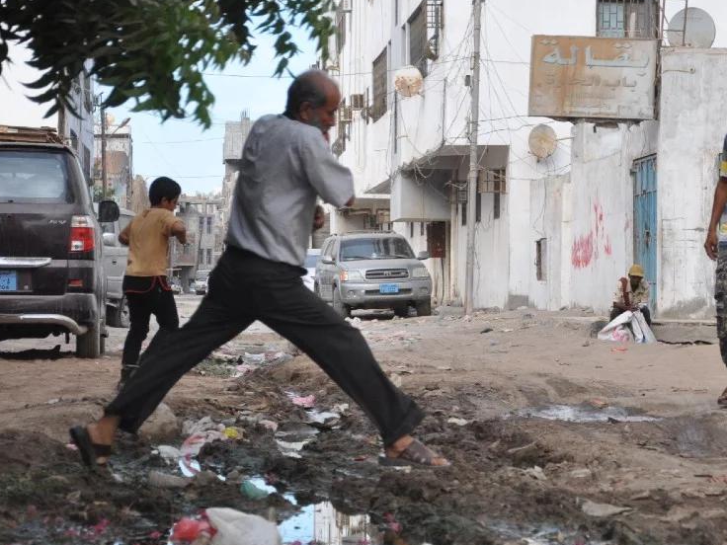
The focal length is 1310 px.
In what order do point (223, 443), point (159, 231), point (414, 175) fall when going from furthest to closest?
1. point (414, 175)
2. point (159, 231)
3. point (223, 443)

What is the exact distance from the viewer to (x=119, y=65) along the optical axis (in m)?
4.63

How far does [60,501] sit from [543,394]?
5358 millimetres

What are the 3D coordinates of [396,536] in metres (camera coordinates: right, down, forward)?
(0.12, 0.95, 4.73)

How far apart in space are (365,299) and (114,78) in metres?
21.7

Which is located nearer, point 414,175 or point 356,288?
point 356,288

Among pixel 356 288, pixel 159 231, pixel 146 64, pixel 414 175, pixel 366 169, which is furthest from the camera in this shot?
pixel 366 169

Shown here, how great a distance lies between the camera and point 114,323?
22.8m

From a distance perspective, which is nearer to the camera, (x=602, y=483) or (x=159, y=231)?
(x=602, y=483)

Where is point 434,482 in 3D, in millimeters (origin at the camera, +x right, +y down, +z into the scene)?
(292, 868, 5408)

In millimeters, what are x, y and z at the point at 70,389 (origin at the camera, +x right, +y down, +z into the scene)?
(-2127, 850, 9550)

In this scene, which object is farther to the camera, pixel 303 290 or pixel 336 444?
pixel 336 444

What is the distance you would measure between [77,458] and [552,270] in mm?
21996

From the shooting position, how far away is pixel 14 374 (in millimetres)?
11073

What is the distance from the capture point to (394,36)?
1410 inches

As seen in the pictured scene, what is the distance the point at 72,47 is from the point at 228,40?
22.8 inches

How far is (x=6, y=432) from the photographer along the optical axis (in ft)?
21.7

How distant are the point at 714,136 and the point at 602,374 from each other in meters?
8.72

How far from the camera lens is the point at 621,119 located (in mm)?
19802

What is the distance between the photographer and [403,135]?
1355 inches

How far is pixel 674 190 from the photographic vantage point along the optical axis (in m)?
19.3

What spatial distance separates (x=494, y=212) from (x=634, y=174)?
1113cm

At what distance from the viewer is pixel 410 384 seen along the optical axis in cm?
1026
